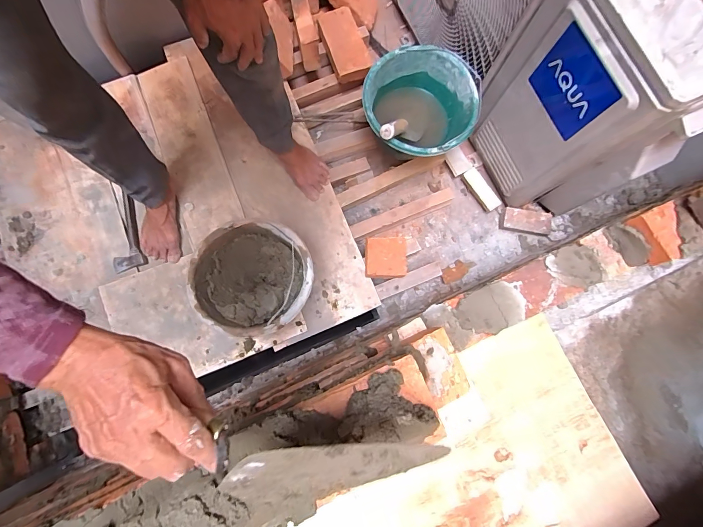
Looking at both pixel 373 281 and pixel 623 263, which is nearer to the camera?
pixel 623 263

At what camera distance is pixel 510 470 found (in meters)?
0.773

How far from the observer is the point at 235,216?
3.043 ft

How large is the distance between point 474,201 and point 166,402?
954 mm

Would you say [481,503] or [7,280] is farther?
[481,503]

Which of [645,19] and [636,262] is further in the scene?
[636,262]

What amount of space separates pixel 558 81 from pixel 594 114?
93 millimetres

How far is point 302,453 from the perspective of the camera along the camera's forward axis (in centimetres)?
25.2

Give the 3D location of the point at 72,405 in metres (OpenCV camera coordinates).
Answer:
(-0.217, 0.110, 0.273)

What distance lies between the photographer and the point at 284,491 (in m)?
0.287

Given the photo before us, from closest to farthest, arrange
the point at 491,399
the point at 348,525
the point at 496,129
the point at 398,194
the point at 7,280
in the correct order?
1. the point at 7,280
2. the point at 348,525
3. the point at 491,399
4. the point at 496,129
5. the point at 398,194

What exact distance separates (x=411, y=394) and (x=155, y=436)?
263 millimetres

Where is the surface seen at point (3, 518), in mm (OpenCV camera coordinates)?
(-575, 420, 580)

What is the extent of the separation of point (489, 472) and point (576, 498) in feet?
0.627

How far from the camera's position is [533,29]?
0.647 metres

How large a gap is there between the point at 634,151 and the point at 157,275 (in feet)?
3.552

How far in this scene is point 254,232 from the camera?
30.99 inches

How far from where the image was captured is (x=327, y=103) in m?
0.991

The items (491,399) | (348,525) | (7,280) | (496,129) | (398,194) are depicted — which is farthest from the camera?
(398,194)

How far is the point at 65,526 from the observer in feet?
1.185

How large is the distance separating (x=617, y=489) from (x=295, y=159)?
1.051 meters

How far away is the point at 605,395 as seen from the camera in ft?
2.818

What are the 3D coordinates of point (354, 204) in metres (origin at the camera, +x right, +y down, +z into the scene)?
(0.006, -0.171, 1.016)
